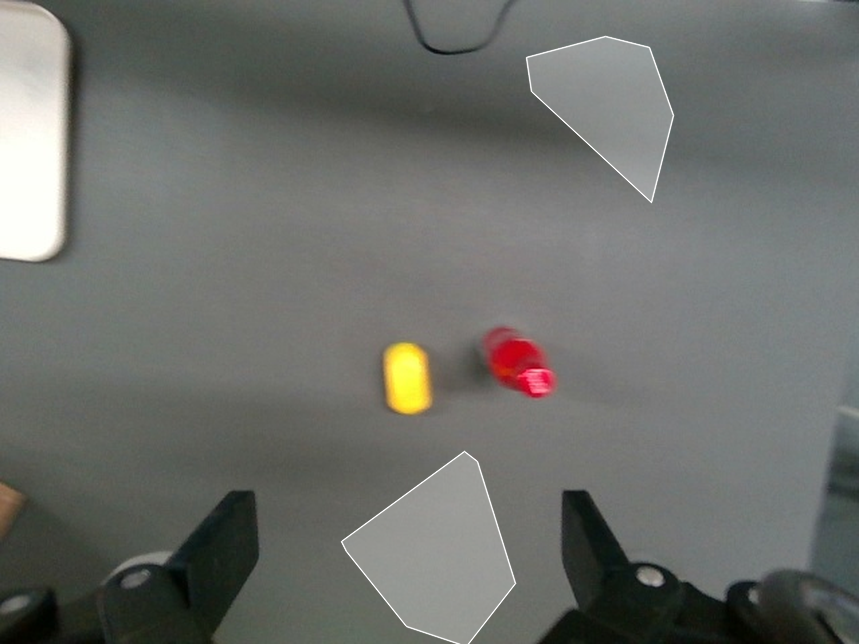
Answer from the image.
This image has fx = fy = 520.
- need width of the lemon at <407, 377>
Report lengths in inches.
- roughly 2.0 inches
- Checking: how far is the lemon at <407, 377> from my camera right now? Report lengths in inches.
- roughly 21.8 inches
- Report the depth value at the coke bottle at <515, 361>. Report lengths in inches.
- roughly 18.0 inches
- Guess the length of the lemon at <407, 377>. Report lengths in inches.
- roughly 3.2 inches
